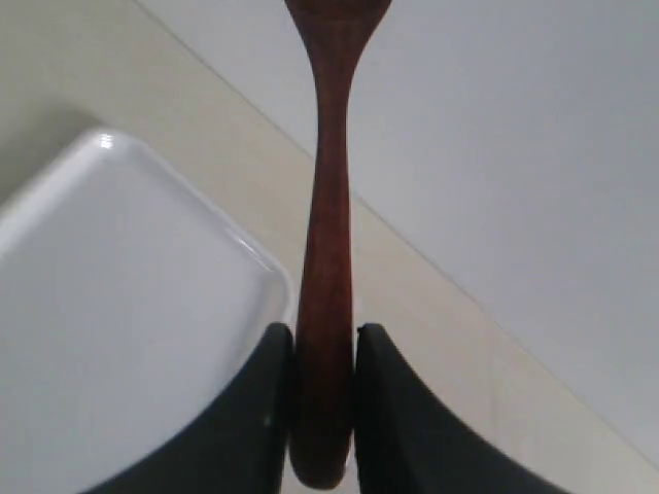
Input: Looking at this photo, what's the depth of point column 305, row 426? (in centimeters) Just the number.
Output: 9.9
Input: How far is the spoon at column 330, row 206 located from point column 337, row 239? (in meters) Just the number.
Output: 0.008
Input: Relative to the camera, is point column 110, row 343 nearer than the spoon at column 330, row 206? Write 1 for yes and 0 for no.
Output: 0
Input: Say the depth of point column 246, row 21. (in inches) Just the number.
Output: 17.4
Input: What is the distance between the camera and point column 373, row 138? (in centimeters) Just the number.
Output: 50.3
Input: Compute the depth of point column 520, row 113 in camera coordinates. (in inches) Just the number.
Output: 17.2
